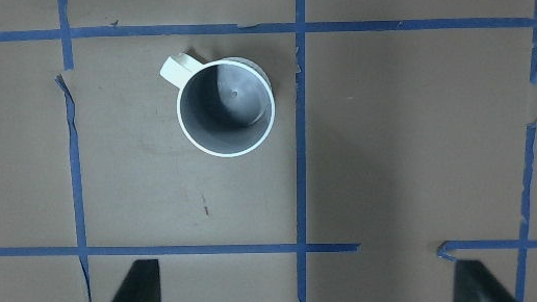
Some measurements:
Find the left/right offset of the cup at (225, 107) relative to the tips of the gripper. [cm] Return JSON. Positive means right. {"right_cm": -5.4}
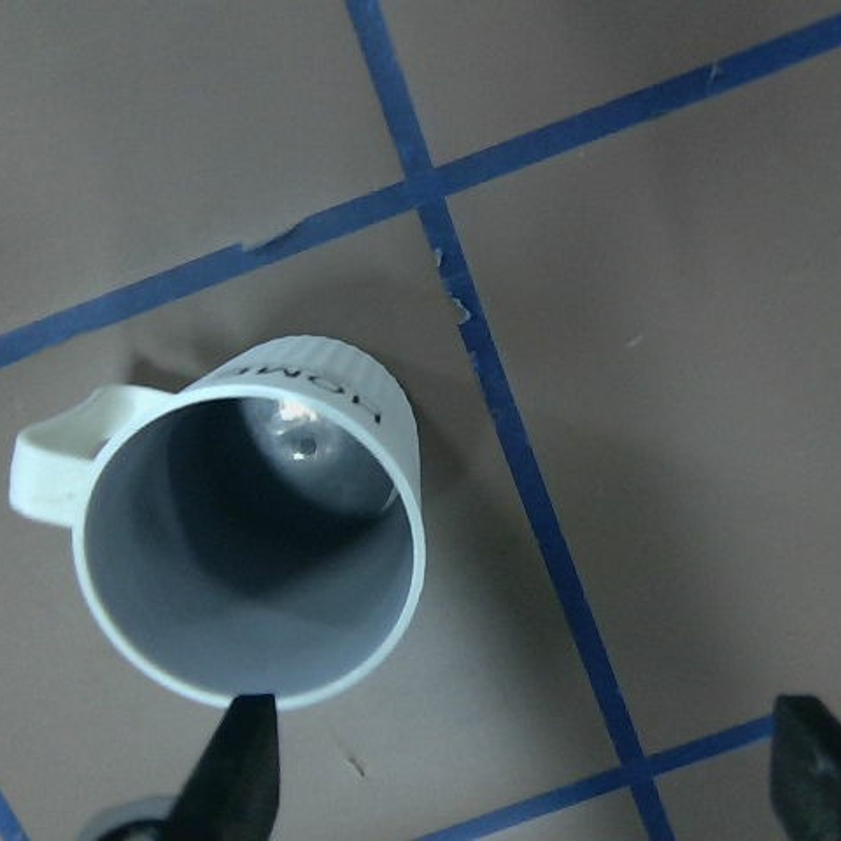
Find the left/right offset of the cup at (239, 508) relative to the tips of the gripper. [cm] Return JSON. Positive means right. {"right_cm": -8.1}
